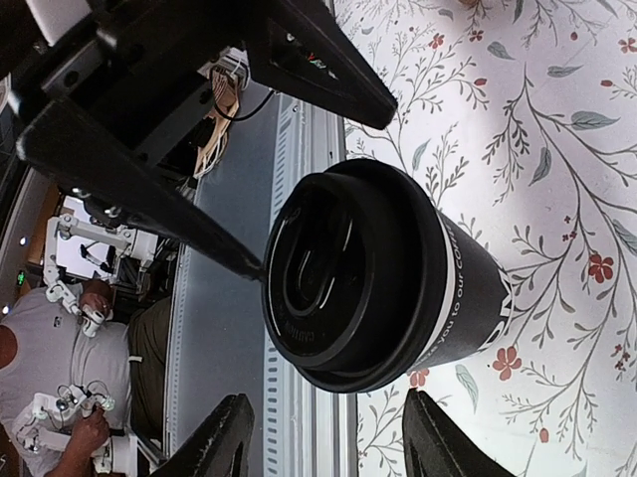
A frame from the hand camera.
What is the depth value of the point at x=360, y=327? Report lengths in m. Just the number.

0.093

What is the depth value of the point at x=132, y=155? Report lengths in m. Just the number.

0.080

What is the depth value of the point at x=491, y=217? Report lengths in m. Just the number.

0.196

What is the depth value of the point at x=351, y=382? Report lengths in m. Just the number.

0.106

